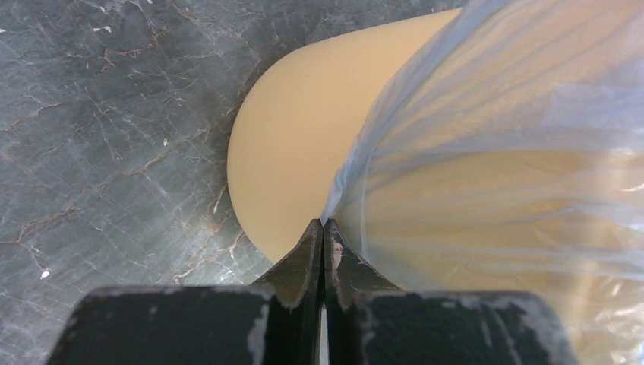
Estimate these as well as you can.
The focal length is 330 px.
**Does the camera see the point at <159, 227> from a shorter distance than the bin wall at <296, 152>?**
No.

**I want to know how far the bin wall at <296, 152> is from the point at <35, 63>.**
About 14.7 cm.

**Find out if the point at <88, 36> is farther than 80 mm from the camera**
Yes.

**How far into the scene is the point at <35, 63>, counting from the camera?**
17.4 cm from the camera.

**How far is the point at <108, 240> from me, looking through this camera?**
Depth: 21.5 cm.

